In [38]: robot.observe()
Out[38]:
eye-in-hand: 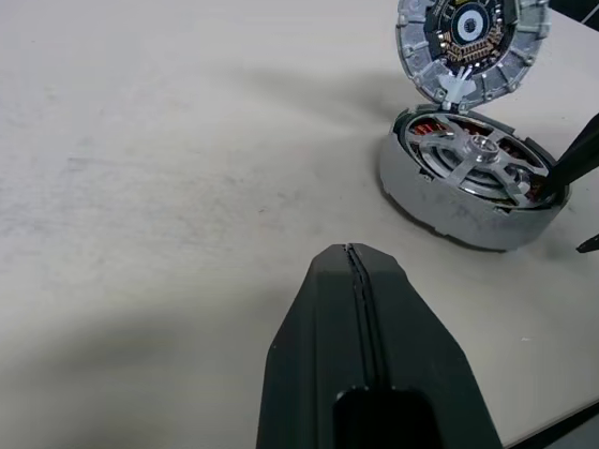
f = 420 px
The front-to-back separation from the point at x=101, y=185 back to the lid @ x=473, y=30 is 1.8 inches.
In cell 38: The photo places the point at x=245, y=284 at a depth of 5.9 inches.
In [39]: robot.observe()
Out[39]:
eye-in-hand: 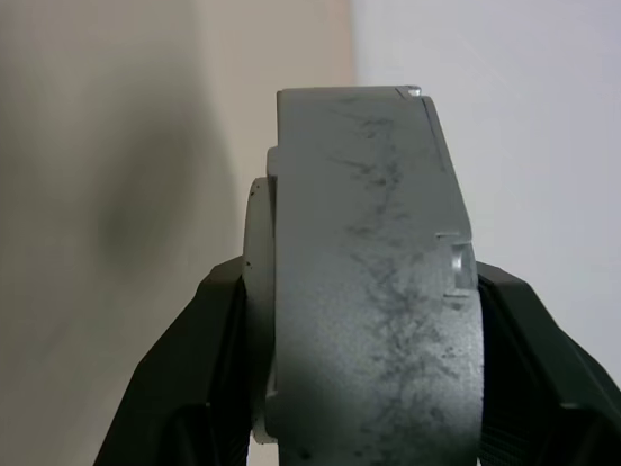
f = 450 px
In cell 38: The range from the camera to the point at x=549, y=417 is 5.5 inches.
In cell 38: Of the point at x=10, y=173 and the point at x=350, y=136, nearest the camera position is the point at x=10, y=173.
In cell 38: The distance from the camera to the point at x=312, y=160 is 8.4 inches.
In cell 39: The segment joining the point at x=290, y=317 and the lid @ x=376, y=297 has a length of 0.5 inches.
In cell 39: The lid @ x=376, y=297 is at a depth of 2.5 inches.
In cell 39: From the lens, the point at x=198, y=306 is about 2.8 inches away.
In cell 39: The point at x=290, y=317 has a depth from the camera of 2.5 inches.
